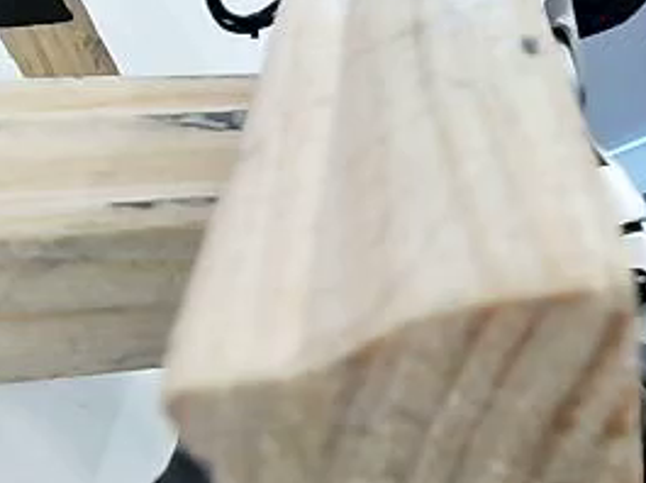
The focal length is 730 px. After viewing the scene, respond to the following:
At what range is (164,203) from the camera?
0.277ft

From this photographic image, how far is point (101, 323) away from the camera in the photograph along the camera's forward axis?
0.089 m

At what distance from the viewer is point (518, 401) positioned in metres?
0.052

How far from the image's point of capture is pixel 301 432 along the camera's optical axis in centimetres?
5.5

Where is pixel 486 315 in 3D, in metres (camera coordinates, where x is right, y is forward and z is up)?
(0.011, 0.051, -0.005)

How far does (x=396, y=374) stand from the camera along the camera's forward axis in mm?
53

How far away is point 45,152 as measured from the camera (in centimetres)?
9.4

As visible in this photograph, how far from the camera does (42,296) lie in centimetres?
8.7

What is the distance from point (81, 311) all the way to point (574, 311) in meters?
0.058

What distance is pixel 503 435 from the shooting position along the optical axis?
0.175 ft

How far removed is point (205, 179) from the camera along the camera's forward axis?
3.43 inches

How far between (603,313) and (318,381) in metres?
0.021

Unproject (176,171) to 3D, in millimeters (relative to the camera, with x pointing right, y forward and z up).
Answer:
(-15, 88, 7)

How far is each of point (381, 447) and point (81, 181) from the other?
4.9 cm

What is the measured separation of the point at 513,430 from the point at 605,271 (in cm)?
1.4

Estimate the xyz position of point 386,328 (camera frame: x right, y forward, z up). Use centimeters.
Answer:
(0.4, 5.2, -0.6)
